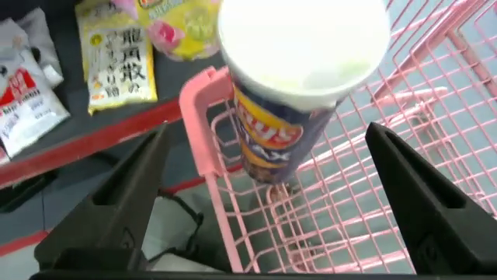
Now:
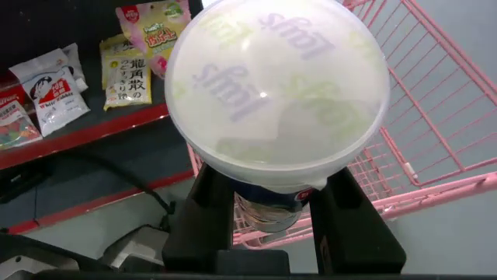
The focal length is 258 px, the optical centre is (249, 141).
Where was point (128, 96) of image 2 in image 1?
[121, 92]
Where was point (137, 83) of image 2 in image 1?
[132, 69]
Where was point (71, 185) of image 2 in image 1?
[80, 189]
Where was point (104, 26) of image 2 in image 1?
out of view
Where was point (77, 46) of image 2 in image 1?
[43, 13]
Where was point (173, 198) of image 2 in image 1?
[200, 203]
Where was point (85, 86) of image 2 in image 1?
[59, 78]
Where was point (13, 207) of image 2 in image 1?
[20, 215]
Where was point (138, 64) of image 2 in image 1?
[132, 37]
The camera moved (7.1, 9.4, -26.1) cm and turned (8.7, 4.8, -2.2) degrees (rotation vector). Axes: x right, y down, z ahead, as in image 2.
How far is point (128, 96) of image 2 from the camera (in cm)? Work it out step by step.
In image 1: (121, 92)
Lens distortion: small
With the camera's turn undone = (121, 92) rotated by (-8.7, -4.8, 2.2) degrees = (97, 125)
Disparity in x = 97 - 128 = -31 px
Pixels from centre = 97 - 249 = -152 px
Depth = (focal length * move right - pixels from centre * move ahead) / disparity = (258 * 7.1 - (-152) * (-26.1)) / (-31) = (1831.8 - 3967.2) / (-31) = -2135.4 / (-31) = 68.9 cm
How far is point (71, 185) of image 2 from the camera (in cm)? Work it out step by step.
In image 1: (80, 189)
Lens distortion: small
With the camera's turn undone = (80, 189) rotated by (-8.7, -4.8, 2.2) degrees = (37, 228)
Disparity in y = 228 - 185 = 43 px
Pixels from centre = 228 - 141 = 87 px
Depth = (focal length * move down - pixels from centre * move ahead) / disparity = (258 * 9.4 - 87 * (-26.1)) / 43 = (2425.2 - (-2270.7)) / 43 = 4695.9 / 43 = 109.2 cm
